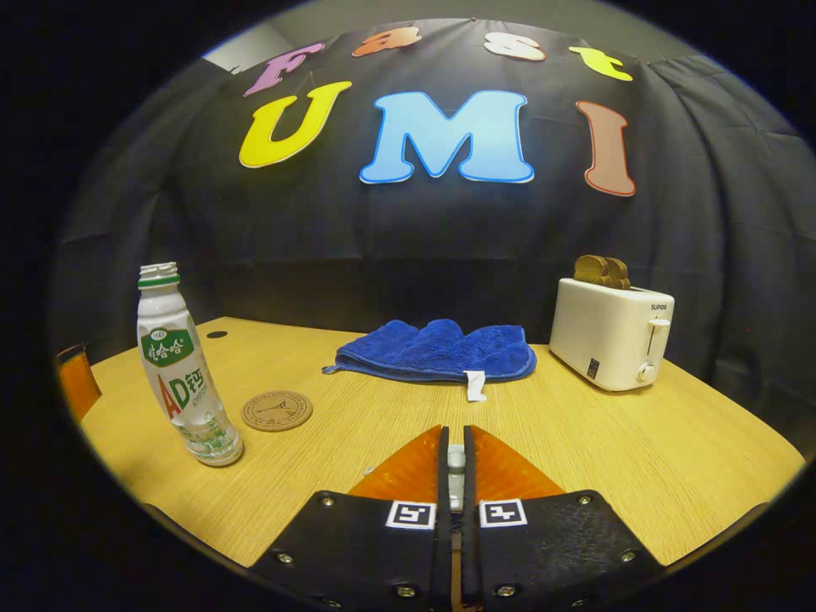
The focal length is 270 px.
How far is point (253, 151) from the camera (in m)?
0.434
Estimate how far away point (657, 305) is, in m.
0.286
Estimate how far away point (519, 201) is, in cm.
51.6
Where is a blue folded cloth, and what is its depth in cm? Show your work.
Location: (433, 350)
Opposite edges: (337, 350), (532, 350)
Span in pixels = 532 - 337 = 195 px
Real span ≈ 30.4 cm
Distance from the camera = focal length · real span / span in pixels = 270 · 30.4 / 195 = 42.1 cm
